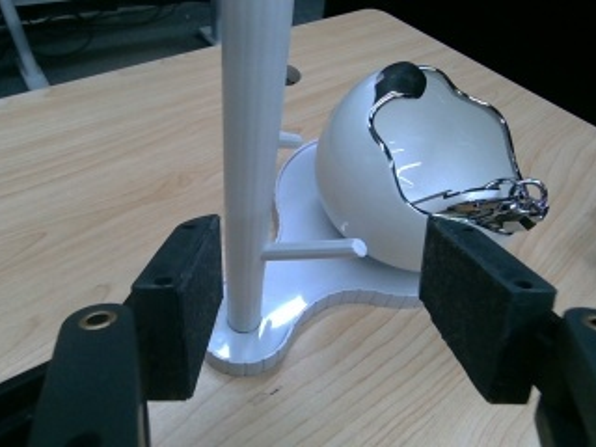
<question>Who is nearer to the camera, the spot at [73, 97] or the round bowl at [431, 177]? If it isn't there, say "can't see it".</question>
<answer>The round bowl at [431, 177], it seems.</answer>
